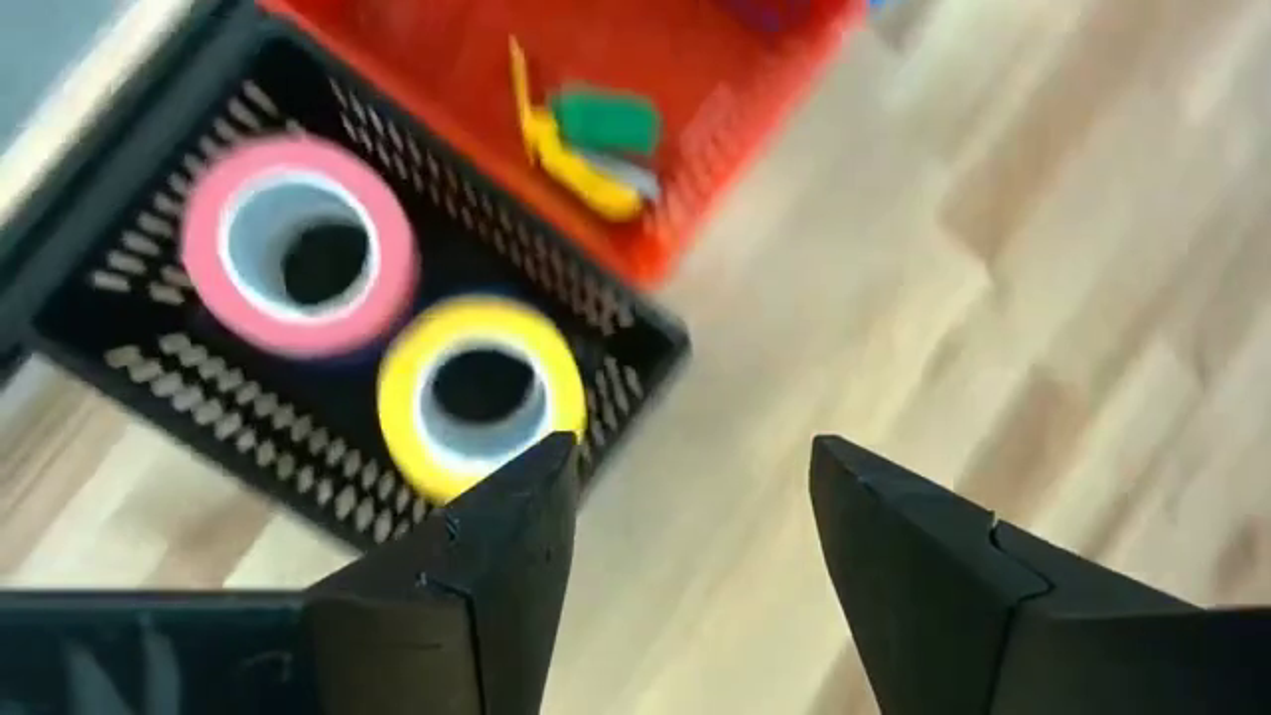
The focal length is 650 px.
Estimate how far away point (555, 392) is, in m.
0.20
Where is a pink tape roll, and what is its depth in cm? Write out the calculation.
Position in the image: (288, 185)
Endpoints: (300, 140), (300, 356)
Apparent size = 356 - 140 = 216 px
Real size ≈ 6.1 cm
Distance = focal length * real size / apparent size = 650 * 6.1 / 216 = 18.4 cm
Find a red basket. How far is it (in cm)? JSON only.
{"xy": [725, 68], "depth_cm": 24.5}
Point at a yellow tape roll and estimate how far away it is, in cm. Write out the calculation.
Position in the image: (447, 449)
Endpoints: (384, 431), (567, 343)
Apparent size = sqrt((567 - 384)^2 + (431 - 343)^2) = 203 px
Real size ≈ 5.9 cm
Distance = focal length * real size / apparent size = 650 * 5.9 / 203 = 18.9 cm
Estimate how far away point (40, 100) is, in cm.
21.1
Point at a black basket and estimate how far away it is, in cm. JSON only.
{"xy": [241, 80], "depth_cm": 17.9}
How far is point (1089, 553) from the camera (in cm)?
29.8
